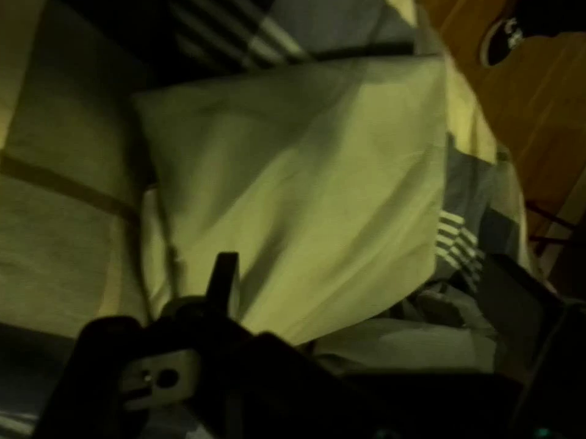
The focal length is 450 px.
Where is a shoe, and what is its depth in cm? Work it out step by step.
Location: (503, 37)
Endpoints: (480, 61), (517, 22)
Size in the image = sqrt((517 - 480)^2 + (61 - 22)^2) = 54 px
Physical size: about 16.4 cm
Depth = focal length * physical size / size in the image = 450 * 16.4 / 54 = 136.7 cm
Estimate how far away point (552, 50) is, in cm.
169.5
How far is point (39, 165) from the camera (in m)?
0.206
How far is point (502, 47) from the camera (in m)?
1.447
